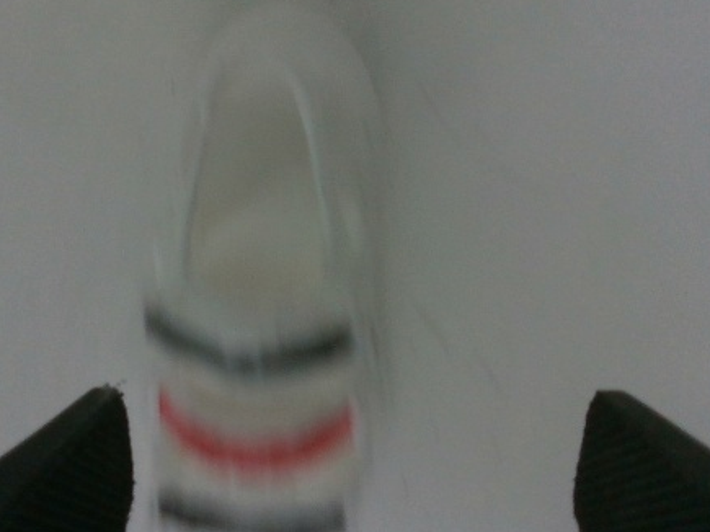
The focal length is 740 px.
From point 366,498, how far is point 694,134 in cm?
11.7

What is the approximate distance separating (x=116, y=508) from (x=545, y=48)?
0.136 metres

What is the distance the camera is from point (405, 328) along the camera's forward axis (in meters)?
0.182

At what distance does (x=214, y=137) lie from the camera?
17.7cm

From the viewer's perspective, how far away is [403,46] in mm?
176

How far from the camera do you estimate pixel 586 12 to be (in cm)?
17.6

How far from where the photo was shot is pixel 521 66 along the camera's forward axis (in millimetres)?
177

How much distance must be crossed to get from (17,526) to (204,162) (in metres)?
0.113

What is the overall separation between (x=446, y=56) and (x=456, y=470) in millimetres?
101

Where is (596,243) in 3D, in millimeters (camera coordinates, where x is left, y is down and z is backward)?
(-57, -5, -181)

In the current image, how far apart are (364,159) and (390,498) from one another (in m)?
0.084

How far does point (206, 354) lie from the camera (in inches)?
7.16

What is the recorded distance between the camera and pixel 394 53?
176 mm

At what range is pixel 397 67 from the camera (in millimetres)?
177

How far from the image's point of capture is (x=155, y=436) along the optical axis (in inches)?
7.21

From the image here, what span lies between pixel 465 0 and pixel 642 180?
5.9 centimetres

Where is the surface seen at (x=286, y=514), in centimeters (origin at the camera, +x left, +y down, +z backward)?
(1.7, 6.3, -18.5)

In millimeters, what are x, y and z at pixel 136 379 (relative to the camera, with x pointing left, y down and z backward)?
(55, 28, -182)
